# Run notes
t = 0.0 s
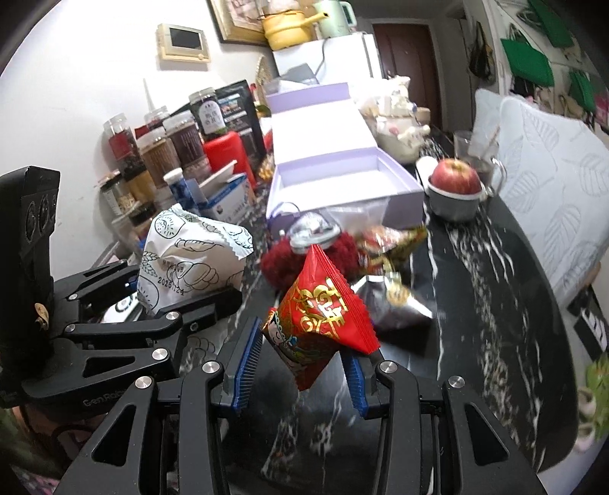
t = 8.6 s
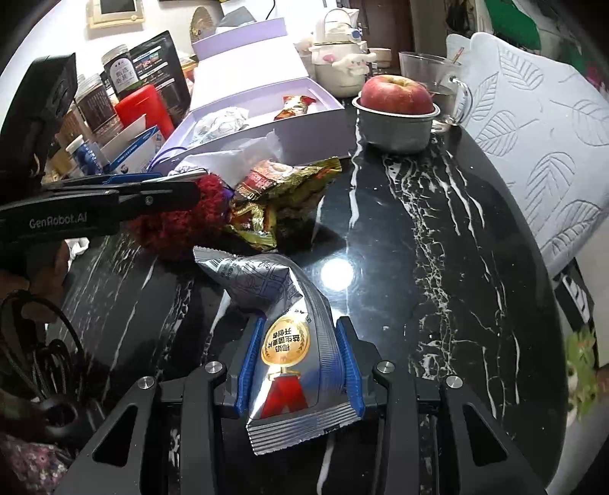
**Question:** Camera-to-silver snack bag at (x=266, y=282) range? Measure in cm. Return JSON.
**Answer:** {"value_cm": 10.9}

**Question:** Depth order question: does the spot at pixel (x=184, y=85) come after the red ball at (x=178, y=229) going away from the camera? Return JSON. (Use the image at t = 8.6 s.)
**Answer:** {"value": true}

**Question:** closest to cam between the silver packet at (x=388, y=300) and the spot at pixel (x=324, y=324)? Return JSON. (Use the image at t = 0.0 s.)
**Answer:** {"value": "spot at pixel (x=324, y=324)"}

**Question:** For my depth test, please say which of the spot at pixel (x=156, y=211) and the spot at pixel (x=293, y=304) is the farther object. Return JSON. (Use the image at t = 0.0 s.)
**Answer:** {"value": "spot at pixel (x=156, y=211)"}

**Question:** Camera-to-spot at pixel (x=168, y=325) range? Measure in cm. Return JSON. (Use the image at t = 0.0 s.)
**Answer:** {"value_cm": 9.4}

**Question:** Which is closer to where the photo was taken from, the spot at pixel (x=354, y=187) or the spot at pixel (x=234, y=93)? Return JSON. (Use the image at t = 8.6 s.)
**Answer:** {"value": "spot at pixel (x=354, y=187)"}

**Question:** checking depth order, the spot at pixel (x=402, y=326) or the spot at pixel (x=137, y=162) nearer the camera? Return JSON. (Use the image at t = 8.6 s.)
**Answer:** {"value": "spot at pixel (x=402, y=326)"}

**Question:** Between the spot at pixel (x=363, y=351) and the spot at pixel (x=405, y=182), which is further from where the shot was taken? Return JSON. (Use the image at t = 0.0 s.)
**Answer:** {"value": "spot at pixel (x=405, y=182)"}

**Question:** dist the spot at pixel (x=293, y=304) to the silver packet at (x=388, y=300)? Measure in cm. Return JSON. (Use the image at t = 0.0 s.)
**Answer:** {"value_cm": 12.3}

